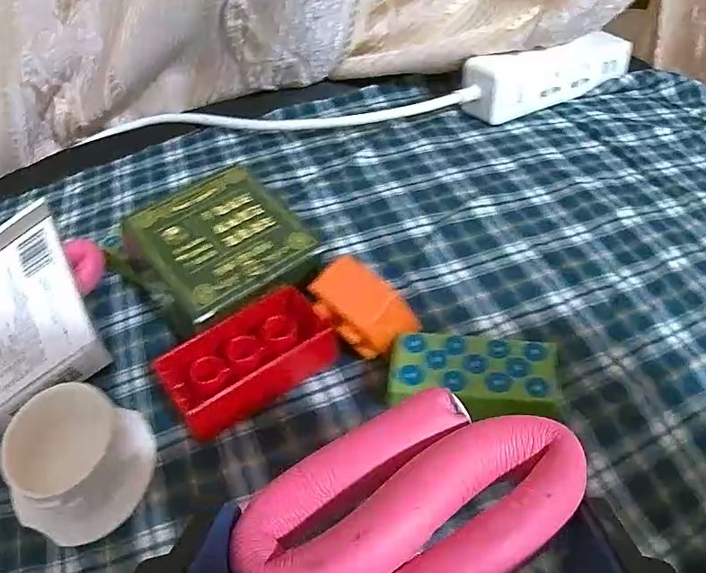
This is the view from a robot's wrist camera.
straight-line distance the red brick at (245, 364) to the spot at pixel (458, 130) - 0.246 meters
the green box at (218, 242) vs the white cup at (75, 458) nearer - the white cup
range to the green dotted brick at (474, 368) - 0.196 meters
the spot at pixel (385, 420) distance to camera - 0.121 meters
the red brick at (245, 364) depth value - 0.199 meters
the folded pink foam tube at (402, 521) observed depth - 0.096 meters
